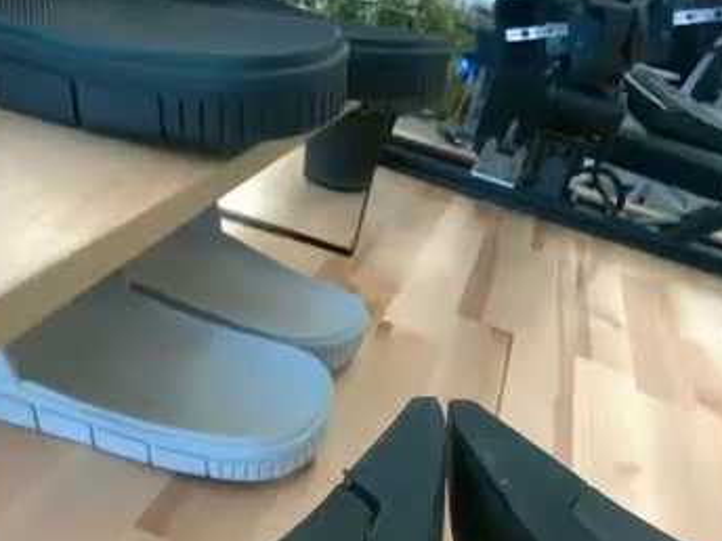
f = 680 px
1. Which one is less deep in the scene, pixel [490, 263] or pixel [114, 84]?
Pixel [114, 84]
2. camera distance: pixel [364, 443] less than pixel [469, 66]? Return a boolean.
True
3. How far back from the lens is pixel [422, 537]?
Approximately 6.1 centimetres
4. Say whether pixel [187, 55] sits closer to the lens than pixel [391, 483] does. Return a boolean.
False
